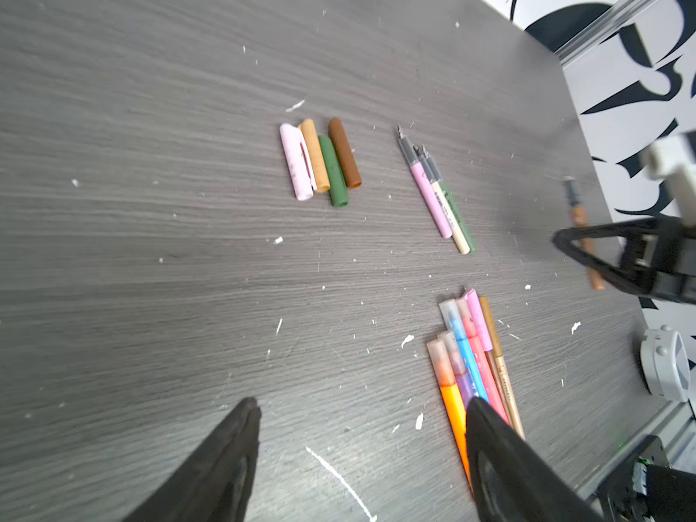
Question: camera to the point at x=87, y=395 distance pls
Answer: 154 millimeters

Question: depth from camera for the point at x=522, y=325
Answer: 342 millimeters

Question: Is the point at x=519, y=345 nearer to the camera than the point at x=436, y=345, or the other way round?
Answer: the point at x=436, y=345

